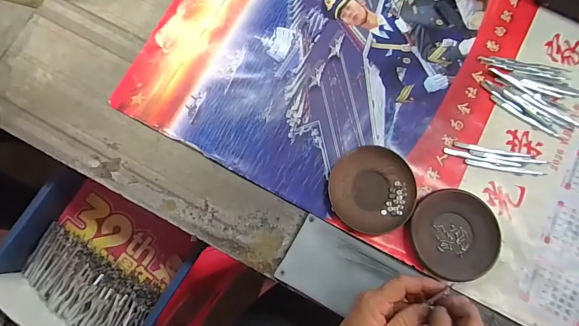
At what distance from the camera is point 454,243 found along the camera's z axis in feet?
1.462

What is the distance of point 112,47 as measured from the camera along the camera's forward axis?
52.5 cm

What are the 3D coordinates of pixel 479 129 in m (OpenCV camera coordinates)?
(0.273, -0.048, 0.490)

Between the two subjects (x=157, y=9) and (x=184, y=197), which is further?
(x=157, y=9)

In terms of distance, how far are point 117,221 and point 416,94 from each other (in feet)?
1.868

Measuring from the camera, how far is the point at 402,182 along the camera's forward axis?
1.508 feet

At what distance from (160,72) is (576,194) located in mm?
610

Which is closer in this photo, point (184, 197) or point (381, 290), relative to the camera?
point (381, 290)

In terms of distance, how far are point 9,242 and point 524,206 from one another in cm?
79.2

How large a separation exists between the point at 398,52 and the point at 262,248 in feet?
1.155

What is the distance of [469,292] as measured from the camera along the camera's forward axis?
0.432m

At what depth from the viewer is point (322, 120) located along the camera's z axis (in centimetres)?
49.1

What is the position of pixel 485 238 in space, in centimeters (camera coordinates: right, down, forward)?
(25.7, 9.9, 44.4)

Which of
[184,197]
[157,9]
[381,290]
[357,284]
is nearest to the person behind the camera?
[381,290]

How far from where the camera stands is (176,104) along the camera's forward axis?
19.79 inches

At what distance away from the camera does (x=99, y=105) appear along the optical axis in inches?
19.90

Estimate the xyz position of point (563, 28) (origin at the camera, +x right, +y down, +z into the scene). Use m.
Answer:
(0.416, -0.204, 0.516)

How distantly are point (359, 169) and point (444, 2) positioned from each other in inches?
12.08

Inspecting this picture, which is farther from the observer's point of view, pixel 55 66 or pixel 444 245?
pixel 55 66

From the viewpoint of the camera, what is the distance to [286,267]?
445mm

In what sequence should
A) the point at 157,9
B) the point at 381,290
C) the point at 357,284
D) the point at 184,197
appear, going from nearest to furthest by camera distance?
the point at 381,290 → the point at 357,284 → the point at 184,197 → the point at 157,9

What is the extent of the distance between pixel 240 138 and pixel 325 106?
0.132 metres

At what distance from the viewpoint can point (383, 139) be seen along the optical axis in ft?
1.586
